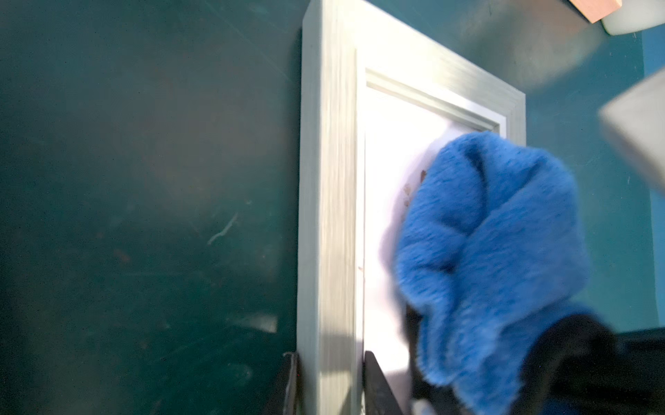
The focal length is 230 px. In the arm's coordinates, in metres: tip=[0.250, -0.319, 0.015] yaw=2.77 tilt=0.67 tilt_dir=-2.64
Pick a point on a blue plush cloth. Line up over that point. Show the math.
Blue plush cloth: at (493, 258)
Going straight down, the gripper lands at: (330, 346)
Offset right in the image ≈ 0.047 m
Offset up in the image ≈ 0.034 m
Image right, in the arm's axes = (cos(yaw), sin(yaw)) = (cos(2.77), sin(2.77)) = (-0.932, 0.363)
Image up, in the arm's axes = (-sin(yaw), cos(yaw)) = (-0.363, -0.932)
Move = offset right · image right + offset up · image up = 0.047 · (-0.932, 0.363) + 0.034 · (-0.363, -0.932) = (-0.056, -0.015) m
Goal = tip + move = (0.250, -0.319) + (-0.056, -0.015) = (0.194, -0.334) m
Distance to move = √((-0.056)² + (-0.015)²) = 0.058 m
Lined up before moving (within 0.02 m)? 0.058 ≥ 0.02, so no
